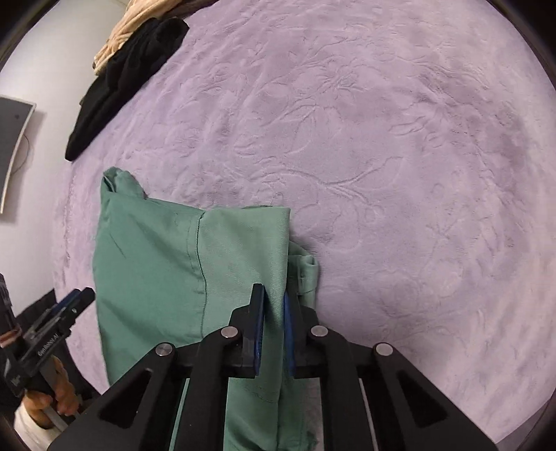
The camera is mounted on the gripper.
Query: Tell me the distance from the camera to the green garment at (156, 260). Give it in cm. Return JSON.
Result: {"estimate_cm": 15.5}
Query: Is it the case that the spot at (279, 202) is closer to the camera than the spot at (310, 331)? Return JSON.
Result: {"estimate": false}
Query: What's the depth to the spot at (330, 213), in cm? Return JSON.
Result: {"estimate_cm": 14.9}
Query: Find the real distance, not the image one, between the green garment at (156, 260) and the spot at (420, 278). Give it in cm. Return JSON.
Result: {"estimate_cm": 19.9}
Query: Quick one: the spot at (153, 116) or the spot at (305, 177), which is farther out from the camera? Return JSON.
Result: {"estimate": "spot at (153, 116)"}
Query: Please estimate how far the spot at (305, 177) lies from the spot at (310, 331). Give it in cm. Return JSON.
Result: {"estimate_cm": 11.6}
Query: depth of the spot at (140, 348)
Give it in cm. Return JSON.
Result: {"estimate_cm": 15.6}
